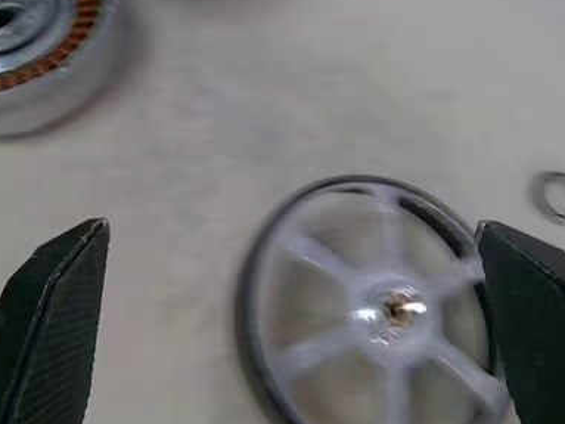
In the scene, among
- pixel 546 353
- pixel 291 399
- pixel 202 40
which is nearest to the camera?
pixel 546 353

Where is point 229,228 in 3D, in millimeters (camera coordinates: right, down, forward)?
(-17, 5, 186)

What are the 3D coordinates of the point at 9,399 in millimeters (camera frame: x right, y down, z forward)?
(-30, 21, 64)

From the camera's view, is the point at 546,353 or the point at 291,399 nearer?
the point at 546,353

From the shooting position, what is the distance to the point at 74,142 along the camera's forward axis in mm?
197

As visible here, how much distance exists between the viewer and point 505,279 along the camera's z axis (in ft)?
0.33

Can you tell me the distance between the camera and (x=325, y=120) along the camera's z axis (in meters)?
0.21

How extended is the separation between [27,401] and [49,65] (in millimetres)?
157

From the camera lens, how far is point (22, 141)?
194 millimetres

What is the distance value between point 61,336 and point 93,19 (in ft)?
0.52

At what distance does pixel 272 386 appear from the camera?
163 millimetres

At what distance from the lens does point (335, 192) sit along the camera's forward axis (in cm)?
19.4

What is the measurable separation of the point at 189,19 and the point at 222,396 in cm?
14.6

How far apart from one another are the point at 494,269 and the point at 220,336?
3.48 inches

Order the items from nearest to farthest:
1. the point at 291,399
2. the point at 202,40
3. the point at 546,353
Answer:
the point at 546,353 < the point at 291,399 < the point at 202,40

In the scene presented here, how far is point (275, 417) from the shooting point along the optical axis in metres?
0.16

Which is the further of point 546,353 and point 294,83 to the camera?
point 294,83

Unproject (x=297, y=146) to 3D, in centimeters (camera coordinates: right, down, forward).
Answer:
(0.5, -2.3, 20.4)

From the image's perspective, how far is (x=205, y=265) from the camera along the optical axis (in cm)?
17.9

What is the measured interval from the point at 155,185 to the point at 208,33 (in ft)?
0.24

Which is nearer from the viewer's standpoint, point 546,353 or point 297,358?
point 546,353

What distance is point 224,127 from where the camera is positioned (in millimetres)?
207

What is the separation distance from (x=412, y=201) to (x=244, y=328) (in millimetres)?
66
